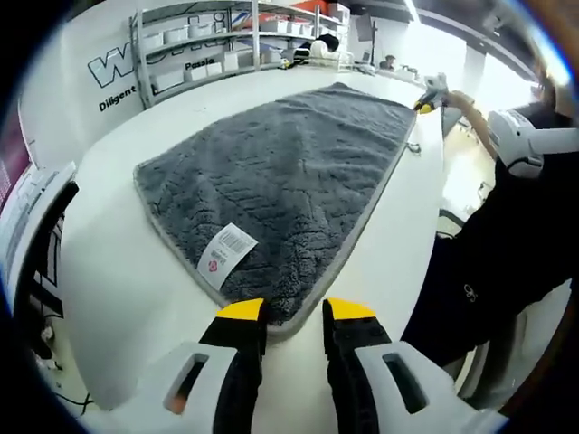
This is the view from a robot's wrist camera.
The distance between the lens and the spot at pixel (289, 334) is 11.3 centimeters.
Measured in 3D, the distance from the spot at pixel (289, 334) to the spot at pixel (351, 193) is 14.7 centimeters.
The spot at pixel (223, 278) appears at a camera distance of 13.6 centimeters.
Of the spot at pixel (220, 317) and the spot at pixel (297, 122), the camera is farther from the spot at pixel (297, 122).
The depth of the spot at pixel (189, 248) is 15.1 centimeters.
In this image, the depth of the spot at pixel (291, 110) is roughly 36.0 centimeters.
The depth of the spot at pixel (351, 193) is 19.6 centimeters.
